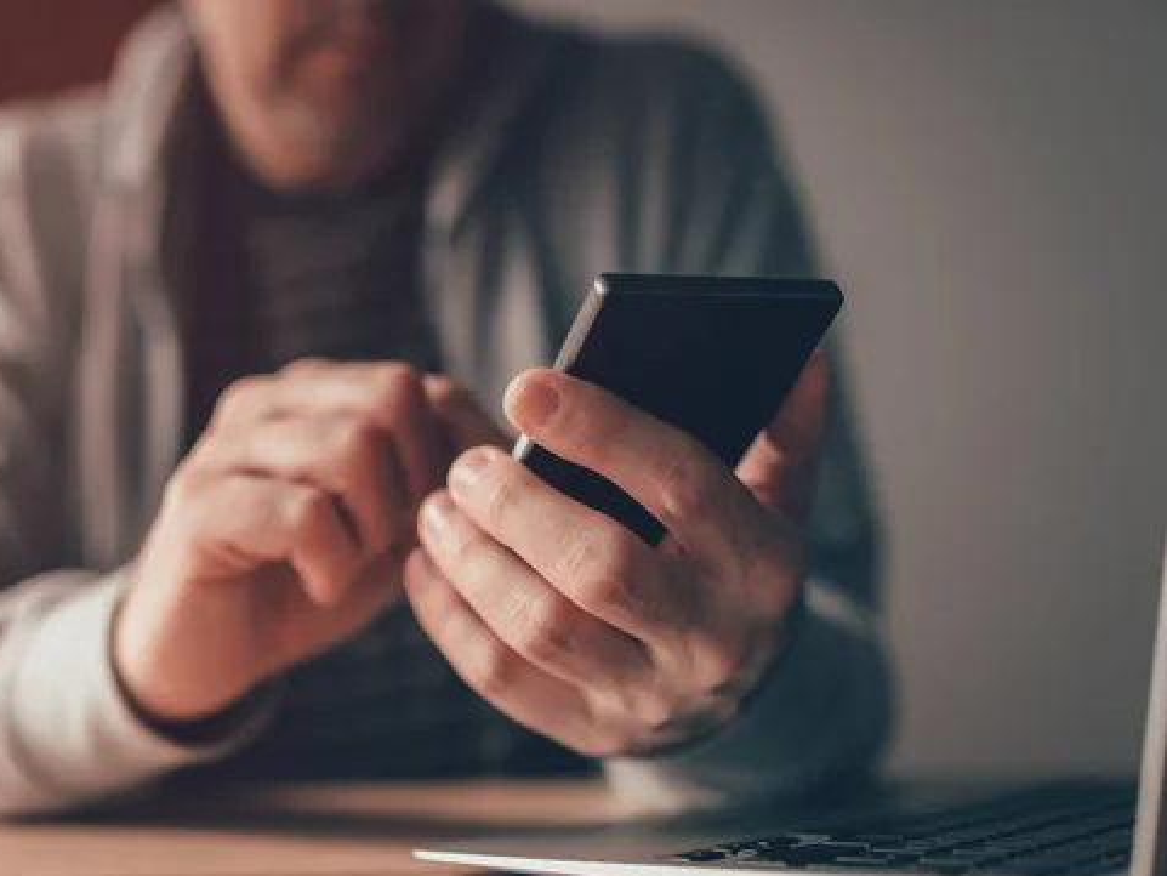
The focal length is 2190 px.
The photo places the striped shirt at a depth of 1.24 metres.
